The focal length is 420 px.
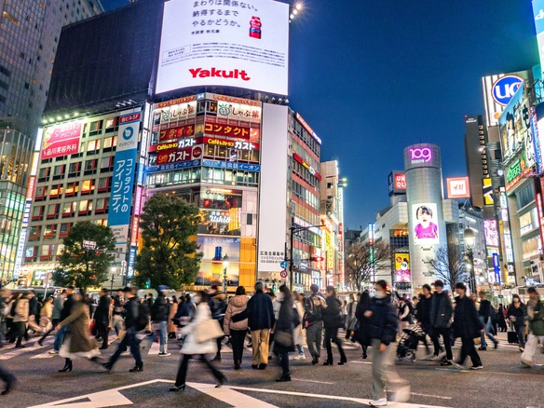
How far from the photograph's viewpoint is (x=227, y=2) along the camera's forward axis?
50.9 m

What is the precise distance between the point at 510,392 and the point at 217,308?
326 inches

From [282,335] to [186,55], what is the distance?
4774 centimetres

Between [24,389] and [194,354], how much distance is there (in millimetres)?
2833

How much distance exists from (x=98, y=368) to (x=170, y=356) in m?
2.45

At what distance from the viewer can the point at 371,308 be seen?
6.03 metres

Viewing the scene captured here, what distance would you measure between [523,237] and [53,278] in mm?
53760

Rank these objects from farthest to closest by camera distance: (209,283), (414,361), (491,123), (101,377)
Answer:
(491,123) → (209,283) → (414,361) → (101,377)

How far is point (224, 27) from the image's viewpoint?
162 feet

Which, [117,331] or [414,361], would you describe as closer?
[414,361]

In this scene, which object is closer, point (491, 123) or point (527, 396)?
point (527, 396)

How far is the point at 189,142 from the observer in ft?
162

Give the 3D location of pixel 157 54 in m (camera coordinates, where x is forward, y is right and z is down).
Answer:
(61.01, -15.93, -21.04)

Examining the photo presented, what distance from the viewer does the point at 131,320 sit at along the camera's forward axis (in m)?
8.82

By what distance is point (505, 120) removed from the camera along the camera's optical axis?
52404 millimetres

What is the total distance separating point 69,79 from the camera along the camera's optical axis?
68164mm

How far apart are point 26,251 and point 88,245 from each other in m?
23.2

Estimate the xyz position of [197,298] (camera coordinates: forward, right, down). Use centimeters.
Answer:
(796, -137, 175)

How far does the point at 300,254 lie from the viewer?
52.3 m

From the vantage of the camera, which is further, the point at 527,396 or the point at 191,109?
the point at 191,109

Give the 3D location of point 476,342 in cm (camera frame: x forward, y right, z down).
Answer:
(902, 452, 306)

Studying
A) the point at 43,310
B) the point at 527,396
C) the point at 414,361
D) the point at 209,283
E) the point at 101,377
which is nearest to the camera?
the point at 527,396

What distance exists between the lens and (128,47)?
210 ft
